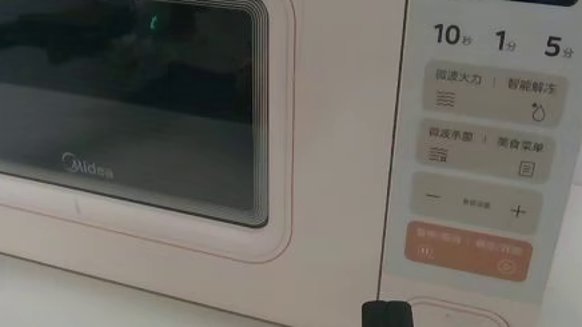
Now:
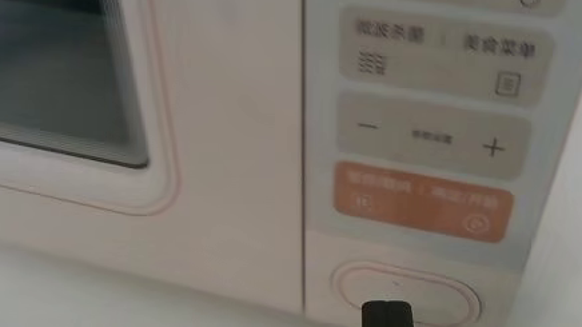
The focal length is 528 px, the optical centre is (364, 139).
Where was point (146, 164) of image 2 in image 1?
[263, 225]
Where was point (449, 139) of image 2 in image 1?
[488, 205]
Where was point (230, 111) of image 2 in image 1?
[336, 185]
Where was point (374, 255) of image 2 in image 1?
[432, 293]
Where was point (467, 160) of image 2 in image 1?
[500, 220]
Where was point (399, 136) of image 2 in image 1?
[454, 203]
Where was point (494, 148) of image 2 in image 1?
[518, 212]
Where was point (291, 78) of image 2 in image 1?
[383, 163]
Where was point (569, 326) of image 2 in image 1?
out of view
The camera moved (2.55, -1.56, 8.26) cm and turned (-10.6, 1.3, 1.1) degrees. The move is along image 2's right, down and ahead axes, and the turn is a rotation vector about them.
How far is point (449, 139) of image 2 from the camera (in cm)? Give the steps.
Match in image 1: (488, 205)
Lens distortion: small
Corrected for the turn = (488, 205) rotated by (10.6, -1.3, -1.1) degrees = (475, 105)
Shift in y = 105 − 139 = -34 px
Pixels from centre = 105 − 139 = -34 px
Depth = (focal length × move down − pixels from centre × move ahead) / shift = (528 × (-1.56) − (-34) × 8.26) / (-34) = (-823.68 − (-280.84)) / (-34) = -542.84 / (-34) = 16.0 cm
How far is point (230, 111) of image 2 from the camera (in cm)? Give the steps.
Match in image 1: (336, 185)
Lens distortion: small
Corrected for the turn = (336, 185) rotated by (10.6, -1.3, -1.1) degrees = (324, 88)
Shift in x = 324 − 230 = 94 px
Pixels from centre = 324 − 364 = -40 px
Depth = (focal length × move right − pixels from centre × move ahead) / shift = (528 × 2.55 − (-40) × 8.26) / 94 = (1346.4 − (-330.4)) / 94 = 1676.8 / 94 = 17.8 cm
